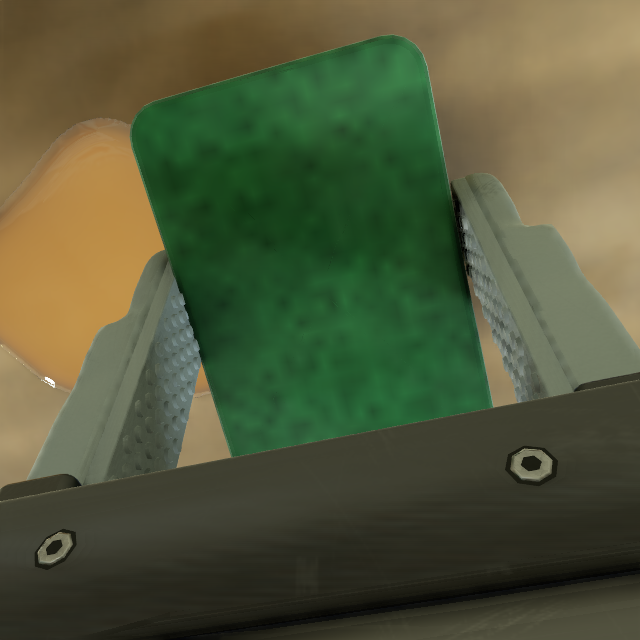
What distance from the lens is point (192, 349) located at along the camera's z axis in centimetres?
13.8

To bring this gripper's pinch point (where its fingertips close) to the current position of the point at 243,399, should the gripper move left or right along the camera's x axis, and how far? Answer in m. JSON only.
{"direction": "left", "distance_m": 0.019}

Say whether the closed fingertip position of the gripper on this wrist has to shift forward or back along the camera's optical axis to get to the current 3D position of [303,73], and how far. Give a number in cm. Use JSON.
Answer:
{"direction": "back", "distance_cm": 2.8}

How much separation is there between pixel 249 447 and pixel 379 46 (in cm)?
9.4

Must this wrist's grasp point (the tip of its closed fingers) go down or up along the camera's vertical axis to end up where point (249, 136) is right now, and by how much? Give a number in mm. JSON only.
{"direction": "up", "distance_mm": 21}

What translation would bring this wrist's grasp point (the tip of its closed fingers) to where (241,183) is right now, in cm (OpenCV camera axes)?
(-1.8, -1.1, -2.1)

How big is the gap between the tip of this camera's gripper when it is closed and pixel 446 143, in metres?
0.055

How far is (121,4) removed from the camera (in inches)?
6.83

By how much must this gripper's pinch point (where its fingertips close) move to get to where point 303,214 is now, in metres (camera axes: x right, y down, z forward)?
(-0.005, -0.005, -0.020)

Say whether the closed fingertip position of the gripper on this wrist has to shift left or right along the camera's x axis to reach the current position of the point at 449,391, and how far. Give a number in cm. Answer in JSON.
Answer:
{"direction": "right", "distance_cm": 2.9}

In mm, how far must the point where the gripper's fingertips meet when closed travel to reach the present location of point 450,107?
60

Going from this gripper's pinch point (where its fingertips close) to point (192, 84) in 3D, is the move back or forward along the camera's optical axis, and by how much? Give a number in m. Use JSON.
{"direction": "forward", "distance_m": 0.026}

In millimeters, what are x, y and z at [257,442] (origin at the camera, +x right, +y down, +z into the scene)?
(-15, 30, 148)

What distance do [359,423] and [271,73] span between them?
0.262ft

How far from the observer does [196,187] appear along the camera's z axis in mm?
132

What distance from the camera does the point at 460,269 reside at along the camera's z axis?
0.132 m

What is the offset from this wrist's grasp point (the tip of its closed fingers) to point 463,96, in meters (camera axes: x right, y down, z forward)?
(0.040, -0.046, 0.021)

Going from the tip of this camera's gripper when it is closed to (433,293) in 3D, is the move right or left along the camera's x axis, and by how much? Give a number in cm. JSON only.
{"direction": "right", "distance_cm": 2.4}

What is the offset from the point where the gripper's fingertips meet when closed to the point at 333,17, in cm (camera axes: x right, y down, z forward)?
(0.3, -6.7, 1.8)

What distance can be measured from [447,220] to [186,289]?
6.0 cm
